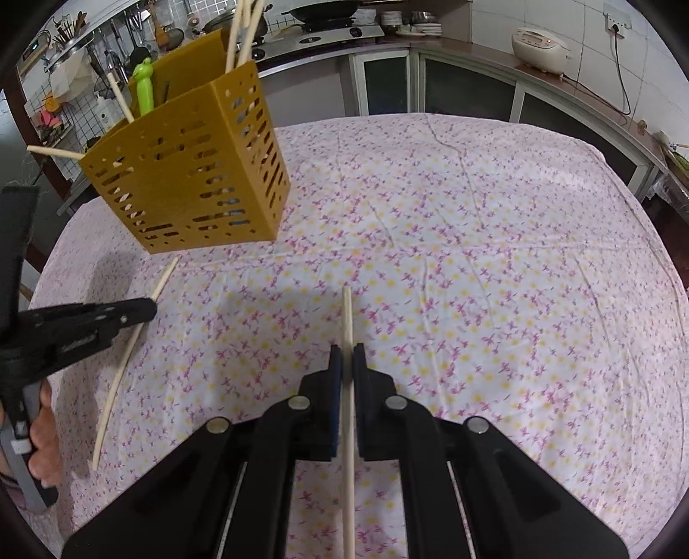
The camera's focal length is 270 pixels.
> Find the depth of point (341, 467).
11.4 centimeters
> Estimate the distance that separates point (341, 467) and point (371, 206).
18.4 centimeters
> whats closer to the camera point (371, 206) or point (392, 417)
point (392, 417)
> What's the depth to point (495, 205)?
19.3 centimeters
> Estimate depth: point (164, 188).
15.2 centimeters
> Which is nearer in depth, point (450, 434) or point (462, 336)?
point (450, 434)
